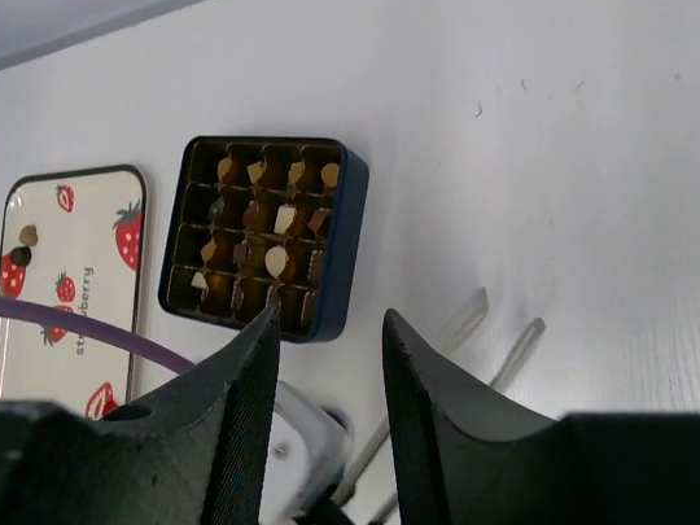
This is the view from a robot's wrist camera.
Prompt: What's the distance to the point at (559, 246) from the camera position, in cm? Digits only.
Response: 41.2

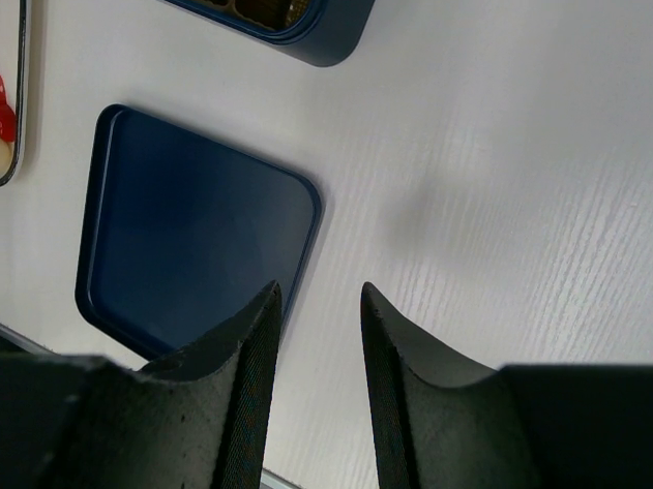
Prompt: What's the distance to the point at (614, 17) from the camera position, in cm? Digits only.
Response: 18.0

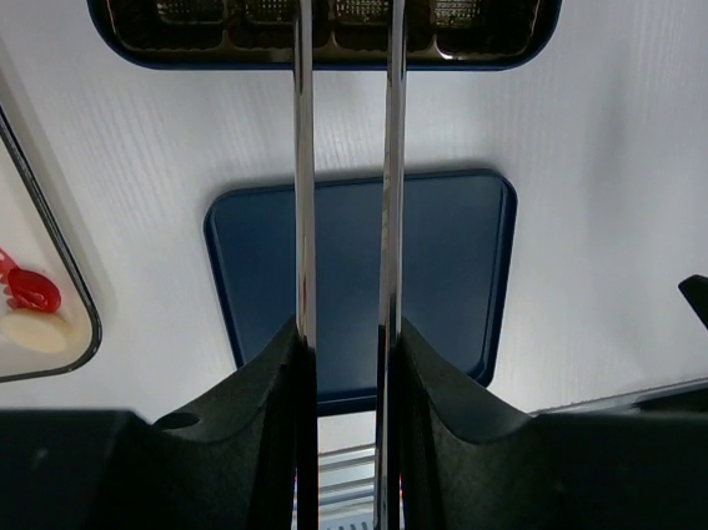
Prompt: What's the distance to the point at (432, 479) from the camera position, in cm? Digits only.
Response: 6.4

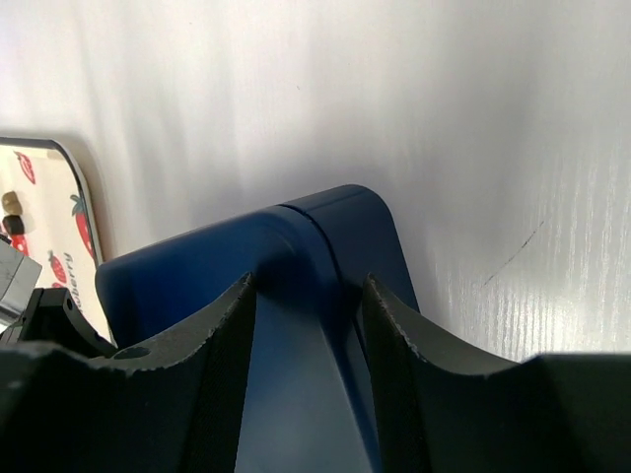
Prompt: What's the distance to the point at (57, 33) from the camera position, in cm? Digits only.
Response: 31.5

